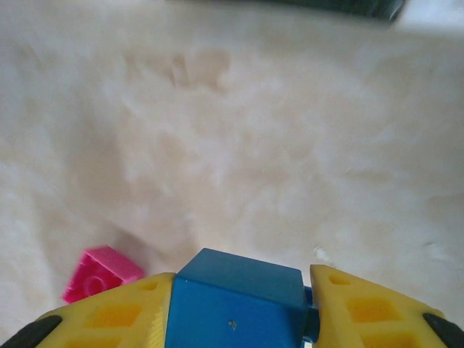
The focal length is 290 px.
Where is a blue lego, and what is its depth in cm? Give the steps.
Pixel: (233, 301)
Edge pixels: (171, 298), (306, 298)
Size in the image = 306 - 171 = 135 px
True size ≈ 3.6 cm
Distance = focal length * true size / size in the image = 290 * 3.6 / 135 = 7.7 cm
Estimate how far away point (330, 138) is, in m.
0.15
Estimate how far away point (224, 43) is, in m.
0.17
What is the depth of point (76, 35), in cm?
20.4
